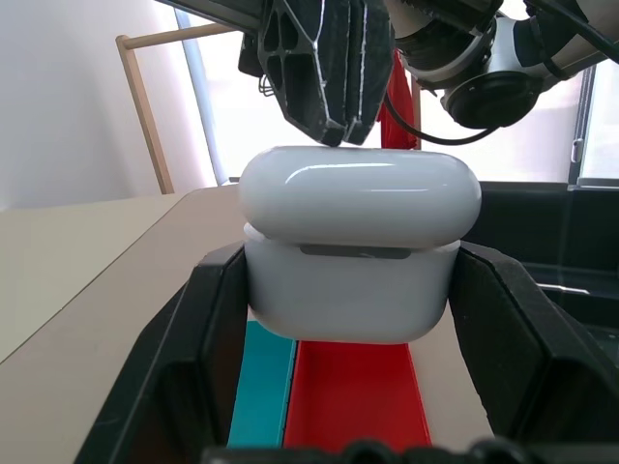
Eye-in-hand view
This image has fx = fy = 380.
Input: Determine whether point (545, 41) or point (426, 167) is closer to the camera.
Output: Point (426, 167).
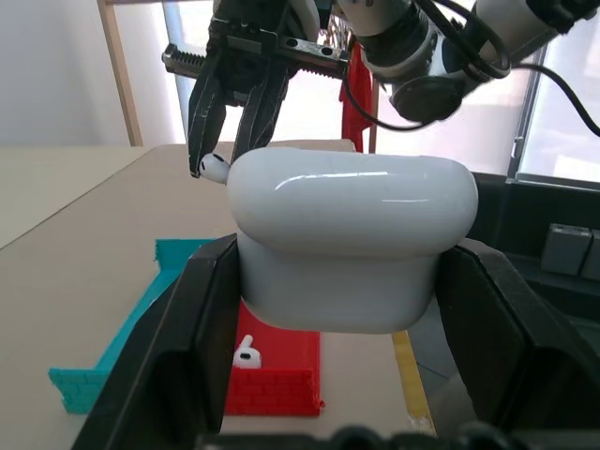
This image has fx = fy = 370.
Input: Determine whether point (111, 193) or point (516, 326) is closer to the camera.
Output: Point (516, 326).
